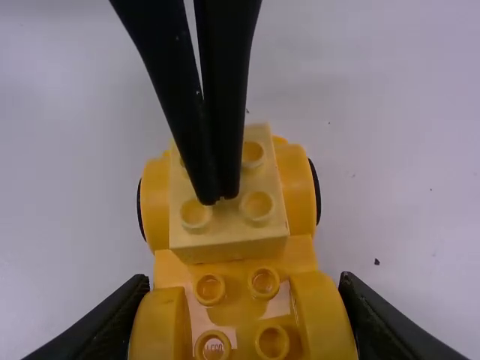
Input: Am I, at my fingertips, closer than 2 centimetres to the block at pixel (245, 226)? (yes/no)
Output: no
